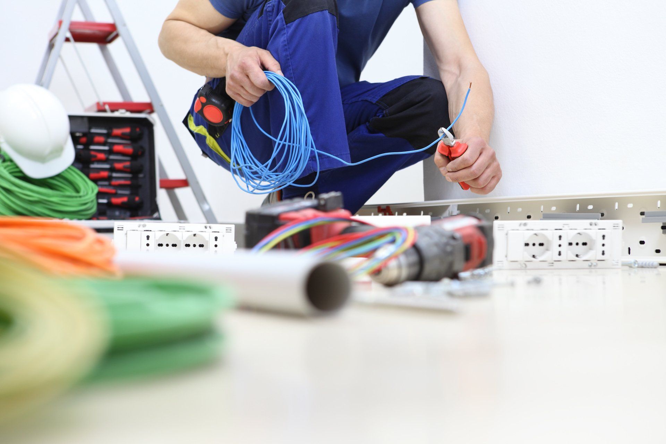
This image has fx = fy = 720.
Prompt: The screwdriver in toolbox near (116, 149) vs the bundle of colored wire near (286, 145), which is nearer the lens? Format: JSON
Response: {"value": "bundle of colored wire"}

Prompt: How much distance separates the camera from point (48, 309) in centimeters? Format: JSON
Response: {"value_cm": 57}

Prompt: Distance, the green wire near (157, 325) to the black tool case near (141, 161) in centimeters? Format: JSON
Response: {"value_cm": 162}

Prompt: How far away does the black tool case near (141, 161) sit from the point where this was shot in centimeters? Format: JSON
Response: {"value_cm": 214}

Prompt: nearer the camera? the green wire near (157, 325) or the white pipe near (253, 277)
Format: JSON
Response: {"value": "green wire"}

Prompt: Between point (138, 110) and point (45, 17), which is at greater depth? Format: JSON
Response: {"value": "point (45, 17)"}

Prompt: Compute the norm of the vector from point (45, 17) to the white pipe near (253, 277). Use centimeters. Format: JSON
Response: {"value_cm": 215}

